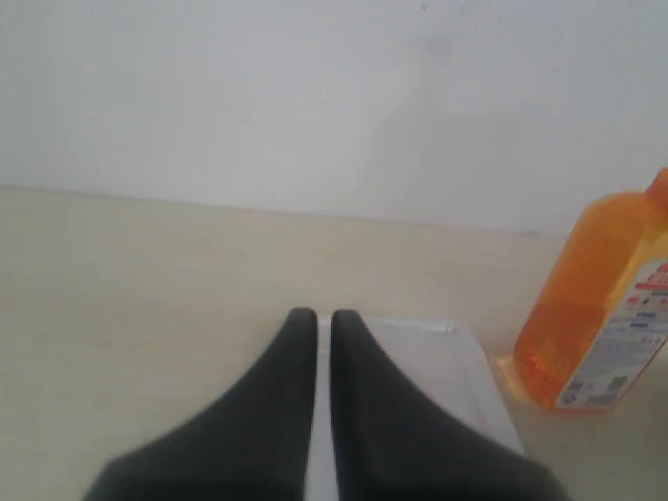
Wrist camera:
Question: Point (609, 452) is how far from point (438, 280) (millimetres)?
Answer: 239mm

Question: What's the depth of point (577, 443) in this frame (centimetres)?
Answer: 45.1cm

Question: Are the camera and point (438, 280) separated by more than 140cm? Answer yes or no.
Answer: No

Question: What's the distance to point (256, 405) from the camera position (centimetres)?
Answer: 8.1cm

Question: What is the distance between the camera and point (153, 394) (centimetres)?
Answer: 43.7cm

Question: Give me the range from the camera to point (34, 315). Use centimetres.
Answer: 48.9cm

